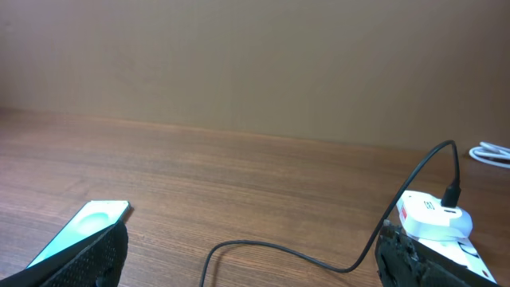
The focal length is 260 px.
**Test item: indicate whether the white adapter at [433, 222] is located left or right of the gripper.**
Right.

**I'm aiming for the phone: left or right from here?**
Left.

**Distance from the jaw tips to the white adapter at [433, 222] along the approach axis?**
16.0 centimetres.

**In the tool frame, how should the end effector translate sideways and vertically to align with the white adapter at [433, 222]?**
Right 20.7 centimetres, down 13.5 centimetres.

